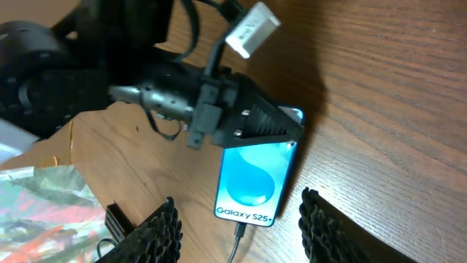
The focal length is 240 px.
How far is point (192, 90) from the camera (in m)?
0.215
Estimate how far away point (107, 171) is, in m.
0.636
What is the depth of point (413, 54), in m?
0.201
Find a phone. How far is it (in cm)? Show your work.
Pixel: (257, 164)
Edge pixels: (219, 173), (285, 185)
Size in the image = √((285 - 219)² + (185 - 173)²) = 67 px
True size ≈ 7.5 cm
Distance = focal length × true size / size in the image = 240 × 7.5 / 67 = 26.9 cm
